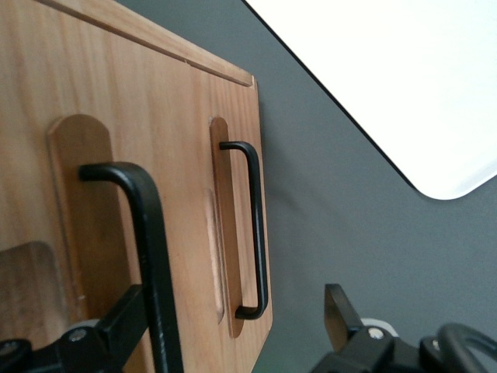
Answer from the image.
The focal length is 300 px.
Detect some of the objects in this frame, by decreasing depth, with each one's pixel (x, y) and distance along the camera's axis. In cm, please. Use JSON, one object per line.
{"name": "white board", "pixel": [419, 77], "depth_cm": 31.3}
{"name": "wooden cabinet", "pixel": [157, 95], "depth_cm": 18.5}

